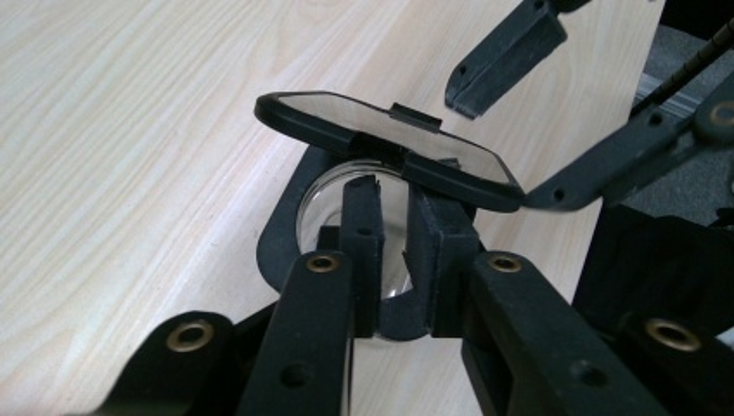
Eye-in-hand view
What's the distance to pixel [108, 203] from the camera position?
It's about 23.0 cm away.
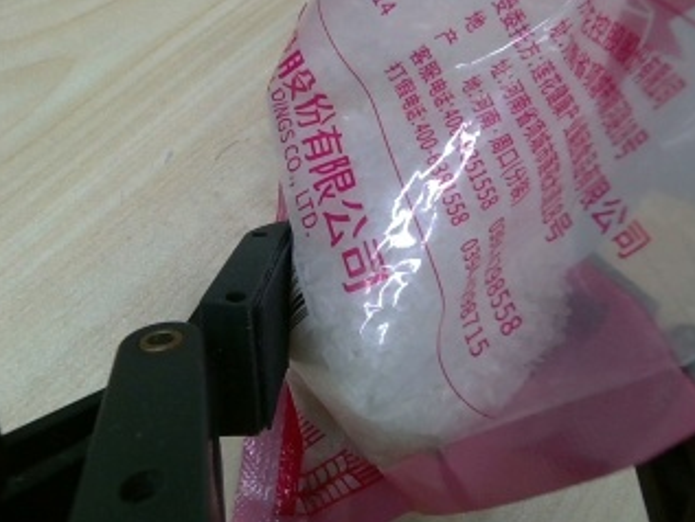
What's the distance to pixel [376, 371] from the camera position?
It's about 7.6 cm away.
